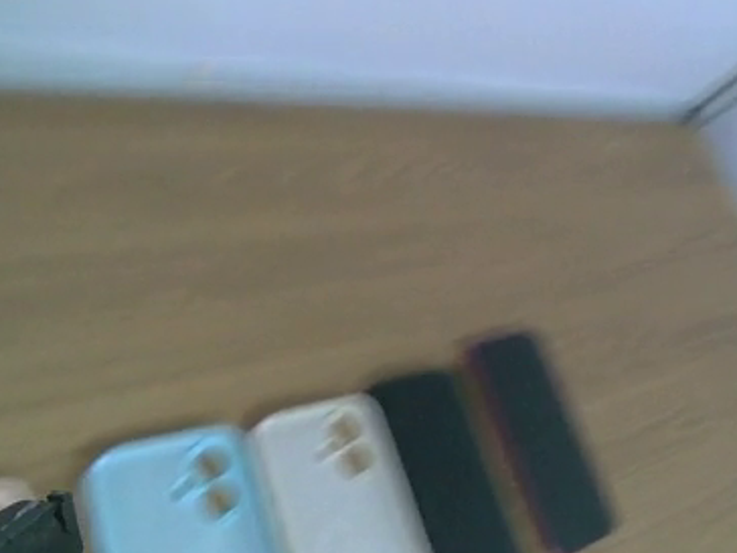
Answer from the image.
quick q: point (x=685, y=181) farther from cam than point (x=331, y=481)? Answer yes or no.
Yes
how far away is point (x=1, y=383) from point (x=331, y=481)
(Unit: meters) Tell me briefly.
The actual distance between point (x=331, y=481) and point (x=1, y=383) is close to 0.167 metres.
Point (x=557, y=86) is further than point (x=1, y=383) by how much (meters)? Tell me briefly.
The difference in camera distance, point (x=557, y=86) minus point (x=1, y=383), is 0.357 metres.
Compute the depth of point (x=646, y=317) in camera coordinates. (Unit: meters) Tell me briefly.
Measured from the camera, point (x=646, y=317) is 0.650 metres away.
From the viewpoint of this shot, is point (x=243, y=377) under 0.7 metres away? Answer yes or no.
Yes
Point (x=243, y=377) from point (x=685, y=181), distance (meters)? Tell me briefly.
Going straight from point (x=243, y=377) to point (x=685, y=181) covers 0.554 metres.
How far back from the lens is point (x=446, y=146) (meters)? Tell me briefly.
The depth of point (x=446, y=146) is 0.614 metres.
